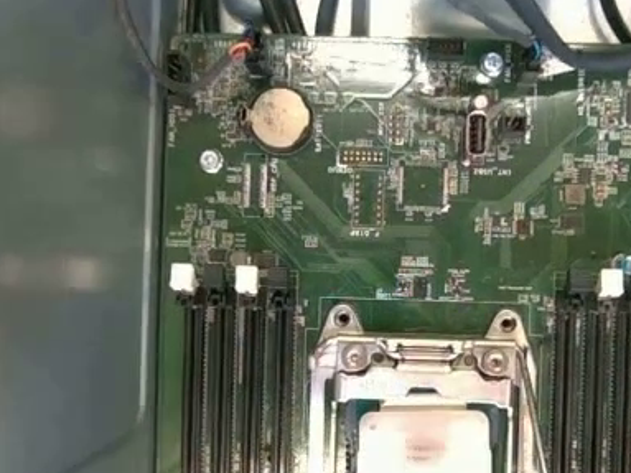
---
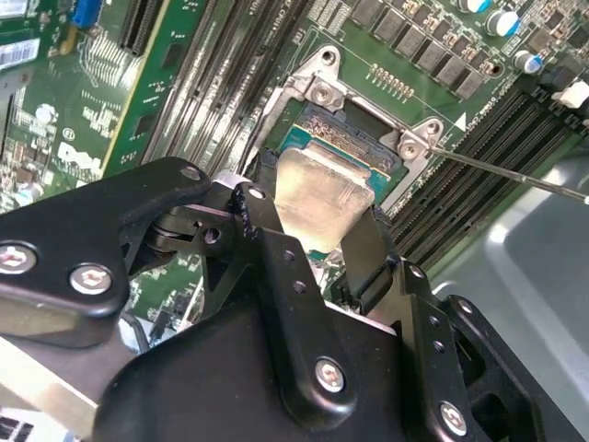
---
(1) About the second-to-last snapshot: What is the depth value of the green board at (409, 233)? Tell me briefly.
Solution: The camera is 22 centimeters from the green board at (409, 233).
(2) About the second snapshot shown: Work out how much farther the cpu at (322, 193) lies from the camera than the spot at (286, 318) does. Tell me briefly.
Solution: 8 centimeters more distance.
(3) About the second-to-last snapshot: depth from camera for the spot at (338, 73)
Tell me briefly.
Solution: The camera is 23 centimeters from the spot at (338, 73).
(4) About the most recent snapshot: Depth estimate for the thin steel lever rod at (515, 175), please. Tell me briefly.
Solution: Its depth is about 12 centimeters.
